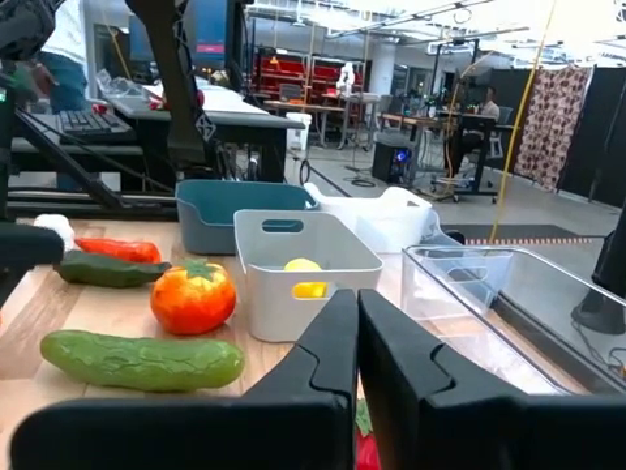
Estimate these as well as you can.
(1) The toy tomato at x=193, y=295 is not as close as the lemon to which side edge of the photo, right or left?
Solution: right
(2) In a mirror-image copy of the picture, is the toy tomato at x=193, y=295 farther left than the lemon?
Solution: no
